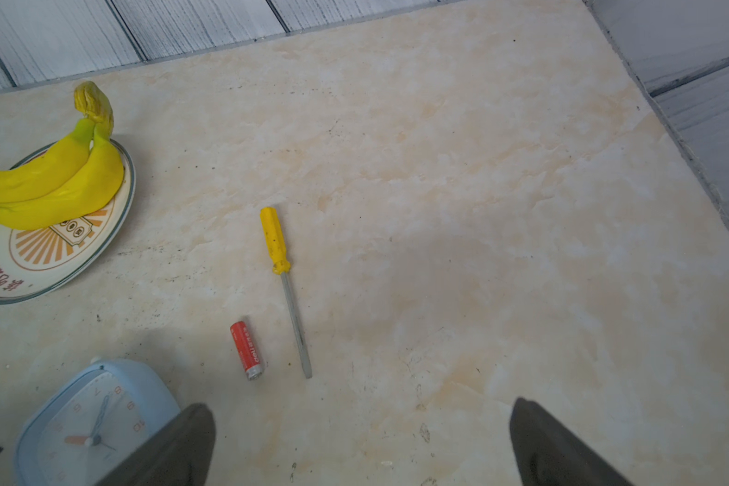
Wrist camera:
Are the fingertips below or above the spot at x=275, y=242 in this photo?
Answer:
Below.
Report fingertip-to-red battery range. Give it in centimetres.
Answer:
~20.3 centimetres.
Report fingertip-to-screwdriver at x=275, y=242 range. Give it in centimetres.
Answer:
~22.4 centimetres.
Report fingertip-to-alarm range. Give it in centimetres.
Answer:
~26.0 centimetres.
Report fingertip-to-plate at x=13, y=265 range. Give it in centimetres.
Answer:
~43.9 centimetres.
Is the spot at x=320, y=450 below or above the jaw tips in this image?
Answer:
Below.
